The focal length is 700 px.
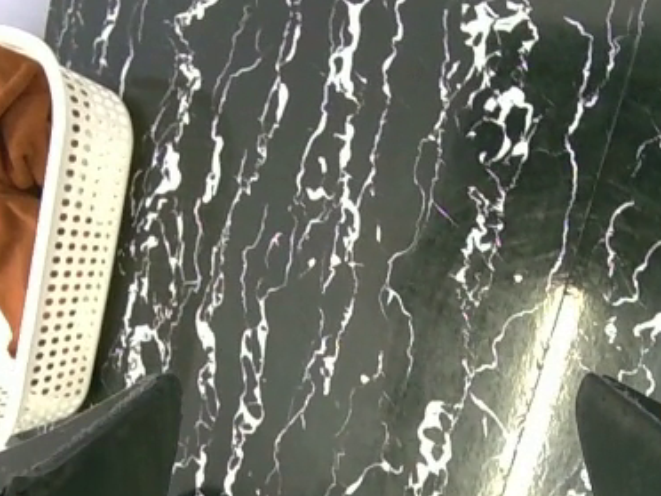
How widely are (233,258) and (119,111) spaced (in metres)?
0.180

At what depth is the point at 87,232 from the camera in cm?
59.6

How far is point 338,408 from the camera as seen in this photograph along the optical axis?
46.7cm

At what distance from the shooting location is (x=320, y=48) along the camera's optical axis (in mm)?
498

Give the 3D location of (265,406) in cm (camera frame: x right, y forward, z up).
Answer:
(-4.7, 51.0, -11.6)

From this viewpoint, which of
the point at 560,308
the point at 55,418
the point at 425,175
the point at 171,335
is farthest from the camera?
the point at 55,418

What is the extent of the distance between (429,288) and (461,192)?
2.43 inches

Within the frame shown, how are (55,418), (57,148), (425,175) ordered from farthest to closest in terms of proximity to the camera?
(55,418) → (57,148) → (425,175)

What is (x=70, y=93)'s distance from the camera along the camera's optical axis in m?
0.569

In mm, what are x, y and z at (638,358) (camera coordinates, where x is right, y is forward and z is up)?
(159, 344, -57)

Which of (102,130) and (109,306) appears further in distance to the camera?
(109,306)

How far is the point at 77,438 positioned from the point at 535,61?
353mm

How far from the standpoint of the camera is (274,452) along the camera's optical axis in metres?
0.501

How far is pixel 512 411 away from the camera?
38.6 centimetres

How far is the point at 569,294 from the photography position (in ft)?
1.216

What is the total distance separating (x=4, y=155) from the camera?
0.660m

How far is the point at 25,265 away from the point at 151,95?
18.3 cm

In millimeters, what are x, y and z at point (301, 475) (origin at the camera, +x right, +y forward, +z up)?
(-21, 484, -161)

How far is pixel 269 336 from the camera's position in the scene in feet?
1.677

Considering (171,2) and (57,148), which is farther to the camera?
(171,2)

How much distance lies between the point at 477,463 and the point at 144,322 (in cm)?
32.7

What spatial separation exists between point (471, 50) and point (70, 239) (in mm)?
351

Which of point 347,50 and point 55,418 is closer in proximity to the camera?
point 347,50
